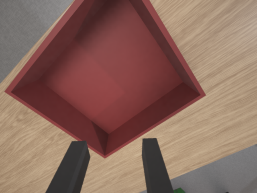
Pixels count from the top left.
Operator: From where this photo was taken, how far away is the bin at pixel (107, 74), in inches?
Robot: About 10.2 in
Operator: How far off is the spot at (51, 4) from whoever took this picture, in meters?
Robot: About 0.685 m
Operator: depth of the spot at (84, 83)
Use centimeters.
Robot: About 26.8 cm
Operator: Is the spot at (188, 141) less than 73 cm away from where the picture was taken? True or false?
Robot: True
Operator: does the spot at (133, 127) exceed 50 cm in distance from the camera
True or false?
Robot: False
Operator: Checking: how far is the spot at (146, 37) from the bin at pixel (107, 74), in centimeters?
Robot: About 11.3 cm
